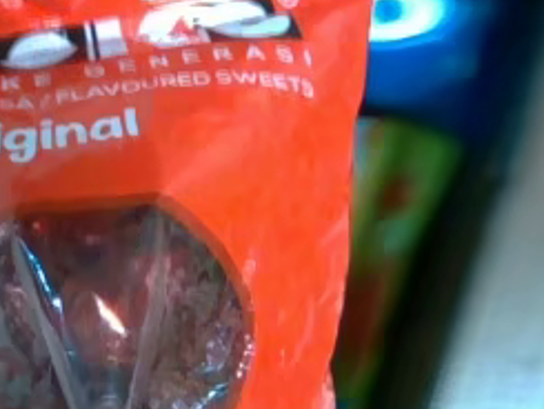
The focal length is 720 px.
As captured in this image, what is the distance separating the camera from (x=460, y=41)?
0.28m

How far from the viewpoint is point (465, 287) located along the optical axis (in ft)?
0.92

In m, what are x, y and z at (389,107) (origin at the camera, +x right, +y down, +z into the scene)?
(0.039, -0.034, 0.268)

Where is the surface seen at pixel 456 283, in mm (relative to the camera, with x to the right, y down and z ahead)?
(63, 28, 279)

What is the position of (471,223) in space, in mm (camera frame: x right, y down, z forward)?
(68, 7, 278)

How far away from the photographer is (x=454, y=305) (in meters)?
0.28

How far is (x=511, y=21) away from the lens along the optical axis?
275mm

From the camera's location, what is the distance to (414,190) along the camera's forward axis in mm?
264

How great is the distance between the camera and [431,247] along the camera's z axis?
26.7cm

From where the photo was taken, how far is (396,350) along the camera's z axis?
0.896 ft

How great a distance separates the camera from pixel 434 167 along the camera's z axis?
266 mm

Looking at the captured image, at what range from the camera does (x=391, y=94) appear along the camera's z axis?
0.27 metres
